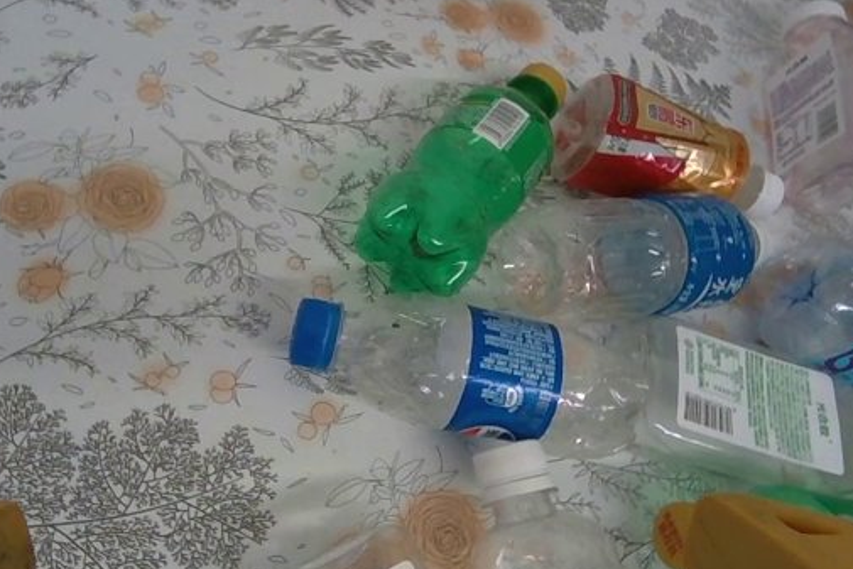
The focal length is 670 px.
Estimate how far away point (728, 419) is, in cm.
31.4
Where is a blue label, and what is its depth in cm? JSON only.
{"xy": [514, 368], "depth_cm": 27.8}
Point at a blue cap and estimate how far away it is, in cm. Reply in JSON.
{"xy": [320, 318], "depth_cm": 28.3}
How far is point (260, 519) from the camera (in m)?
0.281
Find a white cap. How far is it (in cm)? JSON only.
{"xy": [510, 470], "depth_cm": 27.3}
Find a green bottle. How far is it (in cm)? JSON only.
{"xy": [431, 216], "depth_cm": 29.8}
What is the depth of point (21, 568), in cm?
9.3
